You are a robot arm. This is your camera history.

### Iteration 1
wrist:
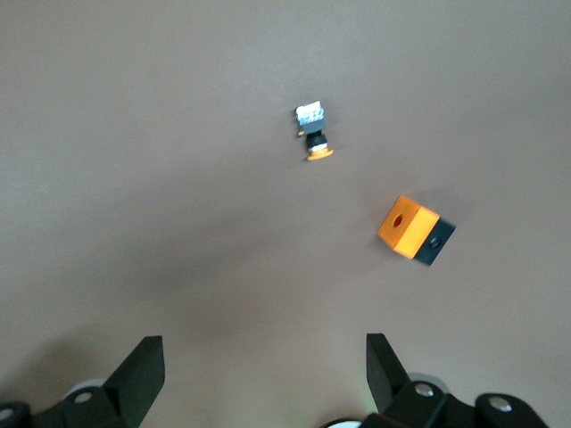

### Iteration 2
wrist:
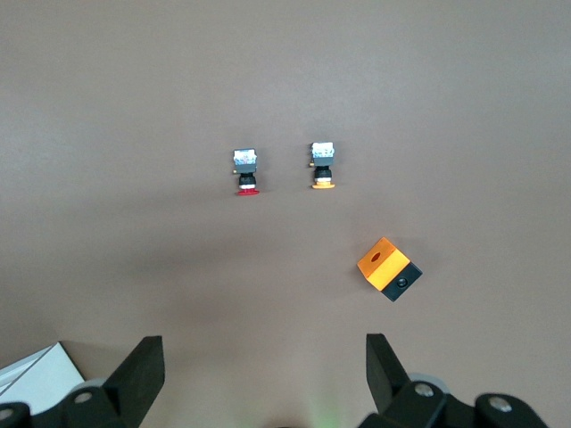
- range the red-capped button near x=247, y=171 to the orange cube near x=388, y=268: 28.2 centimetres
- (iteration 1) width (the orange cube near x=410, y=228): 9.5 centimetres
